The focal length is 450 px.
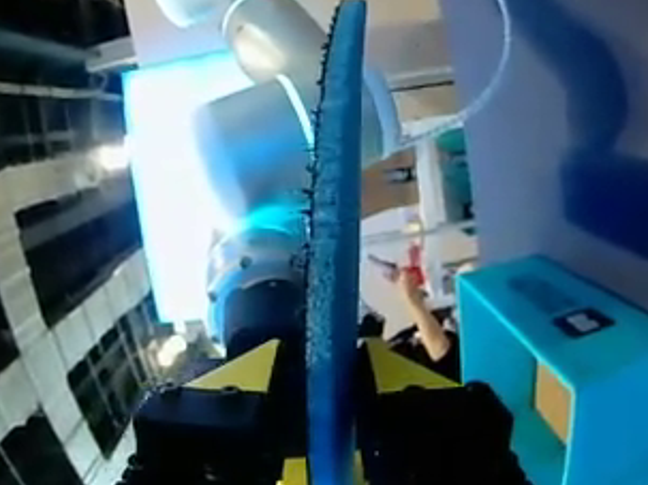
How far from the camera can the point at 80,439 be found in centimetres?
503.2

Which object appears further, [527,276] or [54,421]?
[54,421]

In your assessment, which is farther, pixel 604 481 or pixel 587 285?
pixel 587 285

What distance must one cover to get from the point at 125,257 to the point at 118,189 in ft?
3.319

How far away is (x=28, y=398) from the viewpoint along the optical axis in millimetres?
4272

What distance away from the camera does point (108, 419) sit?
18.610ft

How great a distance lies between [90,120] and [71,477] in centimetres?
486.3

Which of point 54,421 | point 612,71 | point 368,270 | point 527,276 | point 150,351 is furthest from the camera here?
point 150,351

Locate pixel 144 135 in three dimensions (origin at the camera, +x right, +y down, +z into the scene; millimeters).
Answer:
(-708, -402, 1642)

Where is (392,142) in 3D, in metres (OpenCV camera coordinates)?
(0.060, -0.087, 0.386)

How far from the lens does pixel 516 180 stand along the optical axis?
2.299 ft

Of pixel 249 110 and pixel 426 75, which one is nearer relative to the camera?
pixel 249 110

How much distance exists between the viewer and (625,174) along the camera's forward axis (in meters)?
0.397

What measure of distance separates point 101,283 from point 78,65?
2989mm

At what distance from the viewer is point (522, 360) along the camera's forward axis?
0.709 metres

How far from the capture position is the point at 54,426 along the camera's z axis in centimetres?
461.5

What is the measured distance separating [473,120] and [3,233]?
499.2 cm

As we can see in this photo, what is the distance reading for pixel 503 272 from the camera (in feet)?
2.069

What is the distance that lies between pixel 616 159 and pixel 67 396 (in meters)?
6.151

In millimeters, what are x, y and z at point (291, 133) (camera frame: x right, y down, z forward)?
(-25, -84, 342)

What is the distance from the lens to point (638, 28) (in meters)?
0.311

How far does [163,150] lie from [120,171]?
16.692ft

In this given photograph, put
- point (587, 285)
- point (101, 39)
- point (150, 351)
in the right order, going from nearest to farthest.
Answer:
point (587, 285)
point (101, 39)
point (150, 351)
